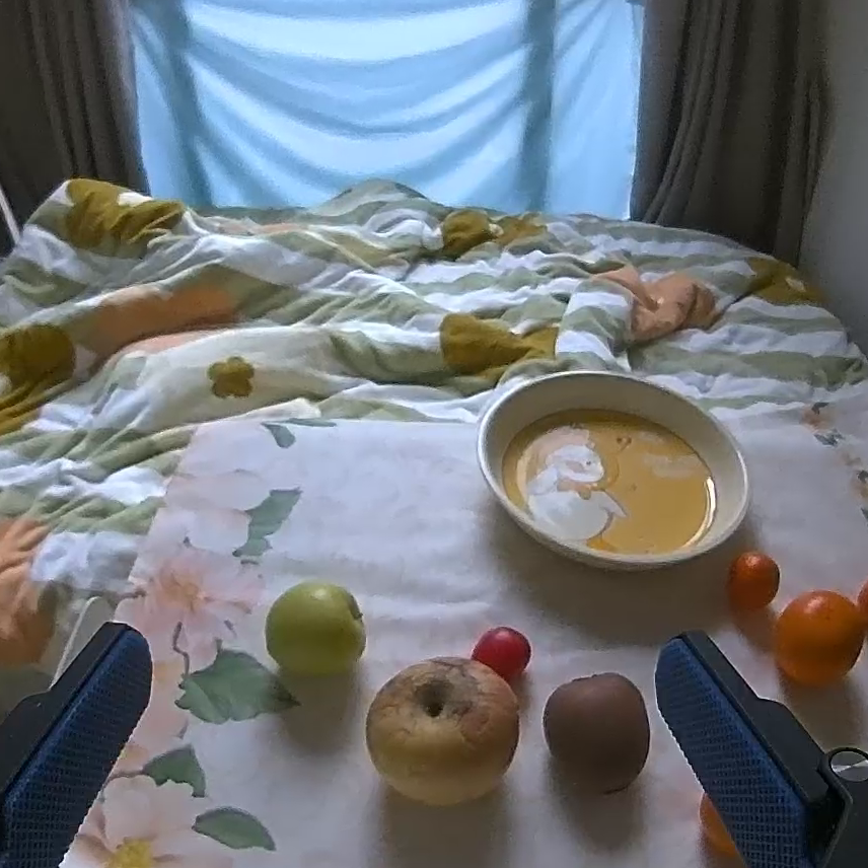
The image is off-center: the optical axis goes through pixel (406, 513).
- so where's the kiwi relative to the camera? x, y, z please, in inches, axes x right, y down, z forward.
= 3.5, 5.0, 10.8
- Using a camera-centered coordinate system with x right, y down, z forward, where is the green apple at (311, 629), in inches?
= -2.0, 3.5, 12.3
